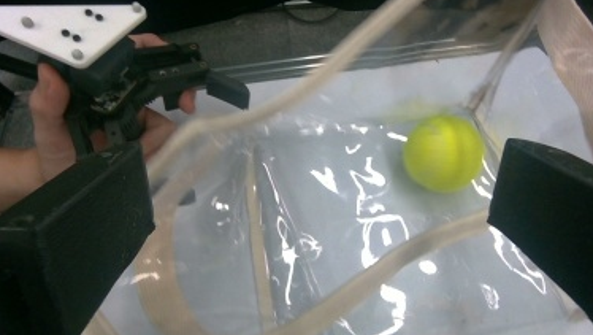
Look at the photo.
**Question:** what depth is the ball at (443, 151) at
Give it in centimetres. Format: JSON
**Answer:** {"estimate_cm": 28.2}

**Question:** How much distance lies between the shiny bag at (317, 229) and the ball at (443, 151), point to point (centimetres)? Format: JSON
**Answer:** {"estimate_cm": 12.7}

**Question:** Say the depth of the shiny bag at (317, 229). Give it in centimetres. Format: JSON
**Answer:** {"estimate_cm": 31.8}

